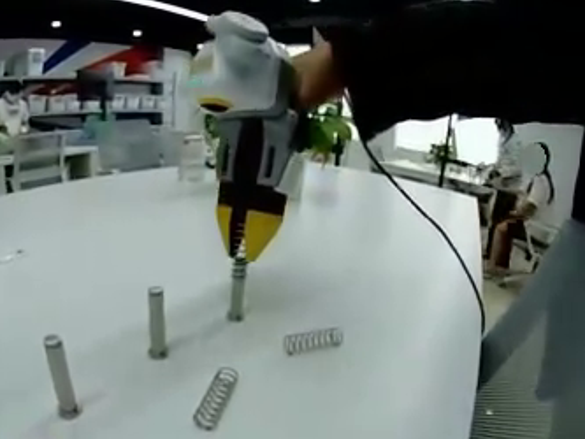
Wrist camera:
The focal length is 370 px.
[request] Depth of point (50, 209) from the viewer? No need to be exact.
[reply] That's 71 cm.
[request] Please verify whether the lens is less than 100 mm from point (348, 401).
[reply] Nope
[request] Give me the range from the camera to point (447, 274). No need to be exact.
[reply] The depth is 54 cm.
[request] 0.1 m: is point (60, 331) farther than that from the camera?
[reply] Yep
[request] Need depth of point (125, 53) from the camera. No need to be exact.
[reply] The camera is 545 cm from point (125, 53).
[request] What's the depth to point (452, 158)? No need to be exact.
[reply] Its depth is about 302 cm.
